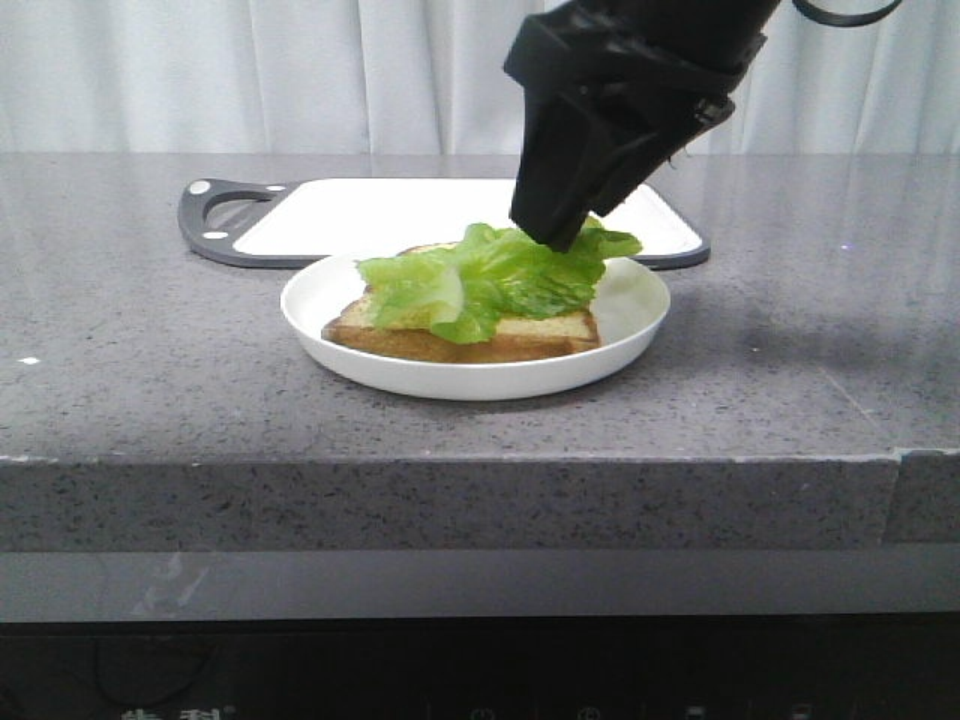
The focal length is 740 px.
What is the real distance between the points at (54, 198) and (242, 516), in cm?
77.4
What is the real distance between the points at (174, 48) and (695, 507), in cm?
80.2
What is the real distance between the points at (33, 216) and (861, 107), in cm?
96.5
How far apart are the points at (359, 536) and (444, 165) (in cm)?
65.6
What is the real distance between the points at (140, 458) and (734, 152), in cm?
77.8
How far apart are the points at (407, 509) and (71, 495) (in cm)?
12.0
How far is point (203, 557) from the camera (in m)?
0.297
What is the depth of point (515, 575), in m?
0.303
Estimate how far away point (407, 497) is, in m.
0.264
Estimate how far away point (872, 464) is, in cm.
25.9
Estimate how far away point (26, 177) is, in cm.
85.4
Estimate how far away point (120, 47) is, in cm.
82.8
